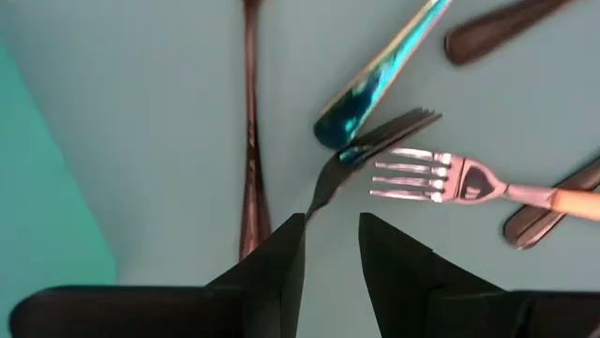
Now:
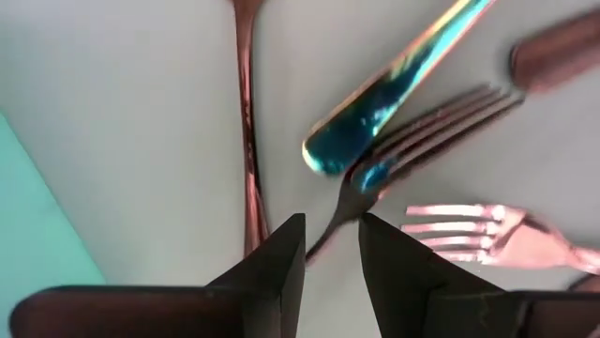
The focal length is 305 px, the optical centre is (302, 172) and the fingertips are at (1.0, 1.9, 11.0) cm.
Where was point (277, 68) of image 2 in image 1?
[276, 59]
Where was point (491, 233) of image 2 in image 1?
[442, 175]
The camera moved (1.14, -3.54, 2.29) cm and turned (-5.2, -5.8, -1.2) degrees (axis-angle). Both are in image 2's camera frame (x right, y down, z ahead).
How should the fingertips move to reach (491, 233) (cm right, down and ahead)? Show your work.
Match in image 1: (442, 175)
Lens distortion: small
With the camera's turn undone = (442, 175) rotated by (5.2, 5.8, 1.2) degrees = (482, 150)
Disparity in y = 150 - 233 = -83 px
Pixels from centre = 150 - 172 = -22 px
Depth = (focal length * move down - pixels from centre * move ahead) / disparity = (305 * (-3.54) - (-22) * 2.29) / (-83) = (-1079.7 - (-50.38)) / (-83) = -1029.32 / (-83) = 12.4 cm
Right of the camera = (x - centre x) * depth / focal length = (491 - 302) * 12.4 / 305 = 7.7 cm
Down from the camera = (y - centre y) * depth / focal length = (233 - 172) * 12.4 / 305 = 2.5 cm
Offset = (right, down, depth) - fingertips = (7.7, 2.5, 12.4) - (1.0, 1.9, 11.0) = (6.7, 0.6, 1.4) cm
Would closing now pinch that exact spot? no
